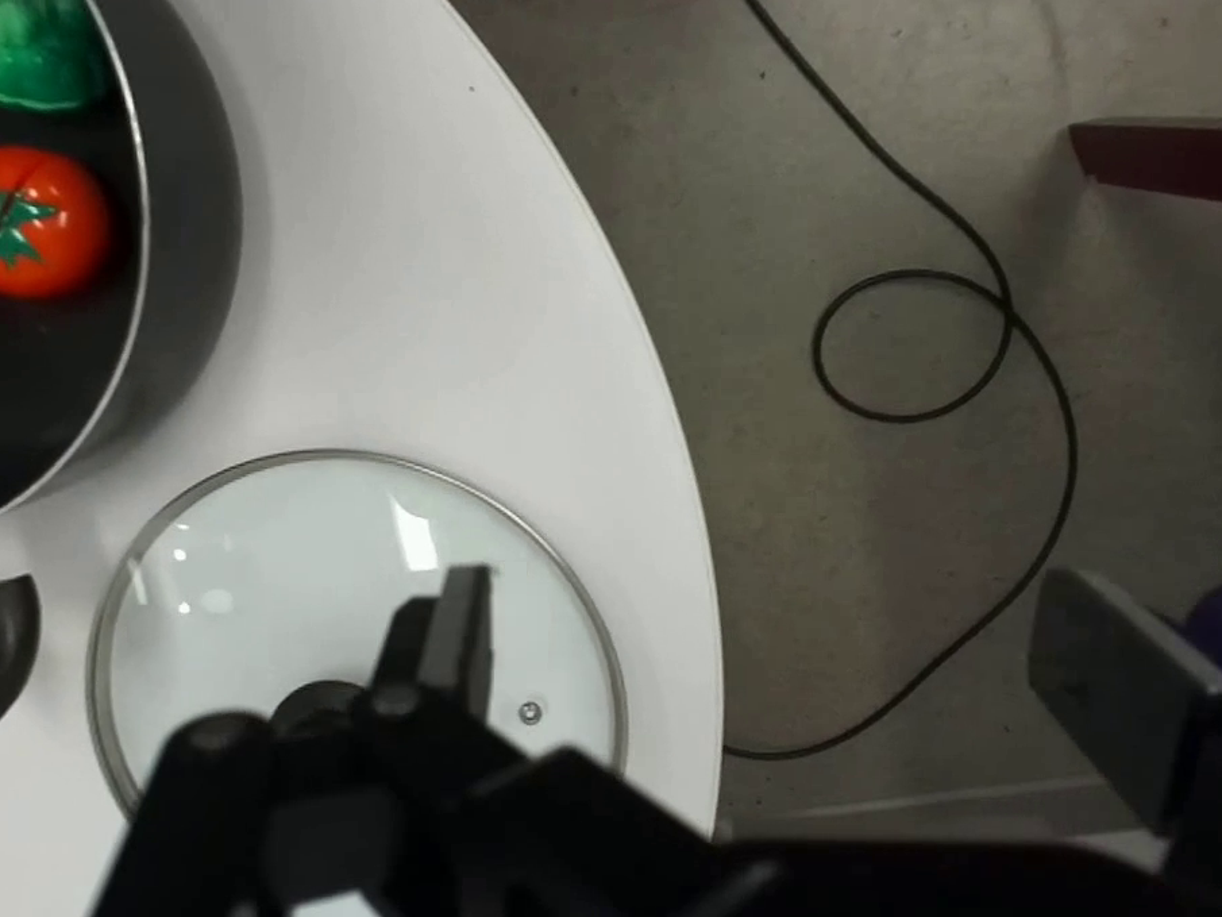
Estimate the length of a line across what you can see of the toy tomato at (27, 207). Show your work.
True size ≈ 5.5 cm
Endpoints: (27, 147), (27, 297)
Size in pixels = 297 - 147 = 150 px
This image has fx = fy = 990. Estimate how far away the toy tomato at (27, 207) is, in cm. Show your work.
Distance = focal length × true size / size in pixels = 990 × 5.5 / 150 = 36.3 cm
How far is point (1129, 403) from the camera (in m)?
1.135
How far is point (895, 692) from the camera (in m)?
1.255
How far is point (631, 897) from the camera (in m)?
0.081
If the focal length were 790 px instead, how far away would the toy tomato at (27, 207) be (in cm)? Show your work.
Distance = focal length × true size / size in pixels = 790 × 5.5 / 150 = 29.0 cm
